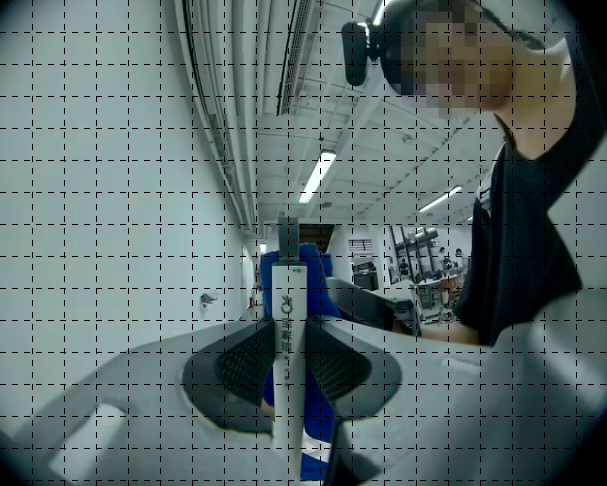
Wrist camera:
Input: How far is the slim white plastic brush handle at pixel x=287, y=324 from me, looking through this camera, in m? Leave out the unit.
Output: 0.10
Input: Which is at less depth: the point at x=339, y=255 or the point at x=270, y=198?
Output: point at x=270, y=198
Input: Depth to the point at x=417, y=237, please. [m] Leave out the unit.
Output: 4.76
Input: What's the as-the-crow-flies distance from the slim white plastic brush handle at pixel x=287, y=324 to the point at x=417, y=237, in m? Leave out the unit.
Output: 6.02
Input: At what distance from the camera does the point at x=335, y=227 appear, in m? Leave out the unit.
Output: 4.36
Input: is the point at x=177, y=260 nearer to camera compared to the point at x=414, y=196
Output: yes
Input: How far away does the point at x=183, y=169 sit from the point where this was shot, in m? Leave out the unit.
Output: 1.00
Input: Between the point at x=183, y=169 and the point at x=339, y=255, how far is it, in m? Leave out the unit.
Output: 3.78
